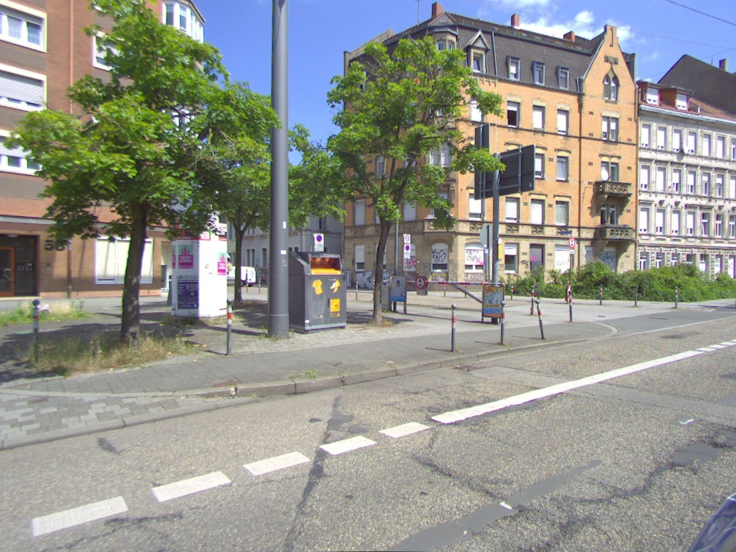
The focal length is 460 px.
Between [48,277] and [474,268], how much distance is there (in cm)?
2492

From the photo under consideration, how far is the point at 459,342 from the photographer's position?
9582 mm

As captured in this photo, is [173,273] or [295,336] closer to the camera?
[295,336]

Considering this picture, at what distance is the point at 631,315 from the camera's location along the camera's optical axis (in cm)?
1590

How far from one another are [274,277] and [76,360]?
148 inches

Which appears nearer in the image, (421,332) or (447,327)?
(421,332)

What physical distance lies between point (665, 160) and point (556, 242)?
13126 millimetres

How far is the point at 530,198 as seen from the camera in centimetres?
3376

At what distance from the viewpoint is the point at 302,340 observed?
9426mm

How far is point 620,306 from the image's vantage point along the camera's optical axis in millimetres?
19622

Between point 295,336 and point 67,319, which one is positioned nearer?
point 295,336

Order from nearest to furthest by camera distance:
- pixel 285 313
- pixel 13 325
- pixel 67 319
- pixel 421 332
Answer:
pixel 285 313 → pixel 421 332 → pixel 13 325 → pixel 67 319

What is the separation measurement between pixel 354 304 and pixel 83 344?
12.5m

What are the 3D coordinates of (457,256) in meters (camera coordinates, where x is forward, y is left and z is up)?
(31.81, -6.24, 1.31)

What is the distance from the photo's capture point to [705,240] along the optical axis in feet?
131

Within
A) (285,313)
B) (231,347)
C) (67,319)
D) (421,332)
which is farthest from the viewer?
(67,319)

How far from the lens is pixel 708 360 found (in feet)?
26.4

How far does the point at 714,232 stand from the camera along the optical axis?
40.2m

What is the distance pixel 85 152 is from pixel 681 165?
149ft

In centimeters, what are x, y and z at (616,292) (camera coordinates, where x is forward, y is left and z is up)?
(2406, -1318, -87)

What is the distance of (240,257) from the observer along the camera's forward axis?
55.8ft

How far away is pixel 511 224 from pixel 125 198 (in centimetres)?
3043

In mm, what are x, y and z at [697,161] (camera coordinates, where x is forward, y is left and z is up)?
(39232, -28671, 9578)
